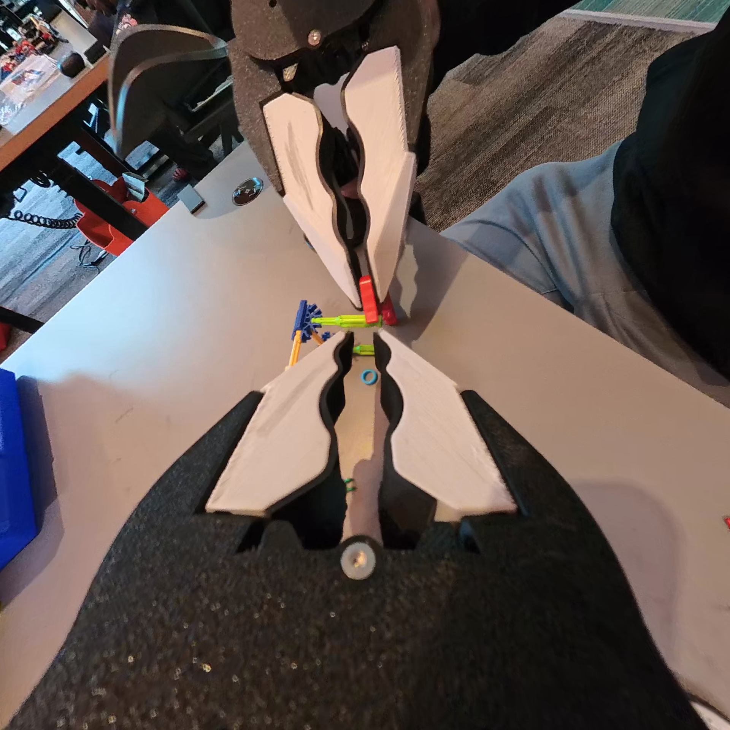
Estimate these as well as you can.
depth of the surface at <51, 282> about 1.904 meters
How far is the worktop at <513, 395> from where the picture was taken? about 0.155 meters
What's nearer the camera in this picture, the surface at <57, 249> or the surface at <464, 79>? the surface at <464, 79>
how far is the surface at <57, 249> from the worktop at <513, 395> in real life about 2.944 meters
The surface at <392, 37> to the surface at <127, 307>, how far? about 0.301 meters
